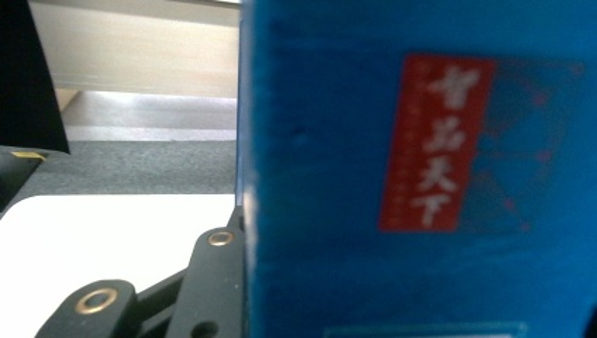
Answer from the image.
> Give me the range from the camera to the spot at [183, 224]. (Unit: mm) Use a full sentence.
The spot at [183, 224] lies at roughly 380mm from the camera.
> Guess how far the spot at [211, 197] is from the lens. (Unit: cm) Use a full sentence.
The camera is separated from the spot at [211, 197] by 42cm.
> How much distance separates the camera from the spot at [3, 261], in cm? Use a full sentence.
From where the picture was taken, the spot at [3, 261] is about 31cm away.
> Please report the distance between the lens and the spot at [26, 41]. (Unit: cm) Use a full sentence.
The depth of the spot at [26, 41] is 92cm.
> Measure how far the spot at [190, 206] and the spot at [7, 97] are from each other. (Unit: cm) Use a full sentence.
The spot at [190, 206] and the spot at [7, 97] sit about 103cm from each other.
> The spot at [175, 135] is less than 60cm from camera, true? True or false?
false
